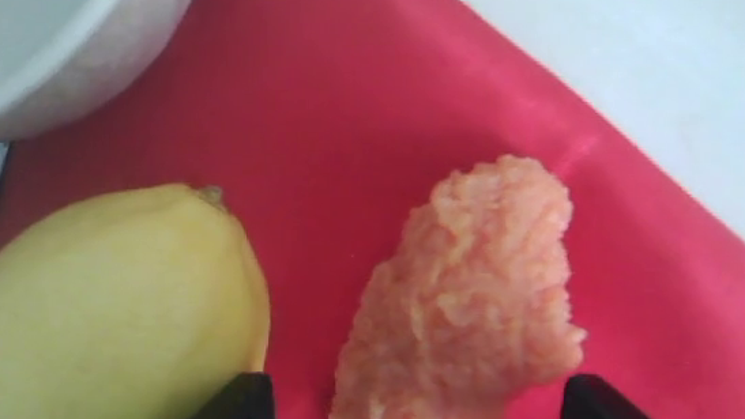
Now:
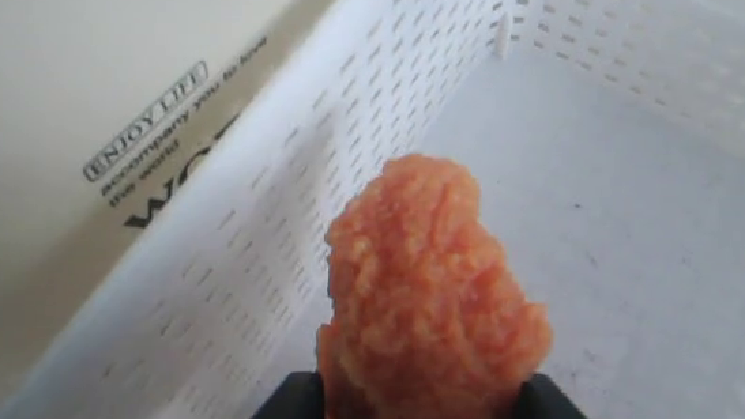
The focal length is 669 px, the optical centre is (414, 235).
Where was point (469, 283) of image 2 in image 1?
moved
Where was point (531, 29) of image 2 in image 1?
out of view
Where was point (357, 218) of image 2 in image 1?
moved
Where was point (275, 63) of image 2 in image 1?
out of view
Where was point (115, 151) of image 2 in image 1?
out of view
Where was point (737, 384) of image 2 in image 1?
out of view
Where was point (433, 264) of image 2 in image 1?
moved
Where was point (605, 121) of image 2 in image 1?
out of view
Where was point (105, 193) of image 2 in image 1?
out of view
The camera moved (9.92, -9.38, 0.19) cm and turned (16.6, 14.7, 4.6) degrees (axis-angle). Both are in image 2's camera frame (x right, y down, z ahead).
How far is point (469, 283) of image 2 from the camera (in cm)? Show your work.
Same point in image 1: it moved, so can't triangulate
Depth by eye ≈ 11.0 cm
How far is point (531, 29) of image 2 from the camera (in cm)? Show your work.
Same point in image 1: out of view, so can't triangulate
Depth by eye ≈ 21.1 cm
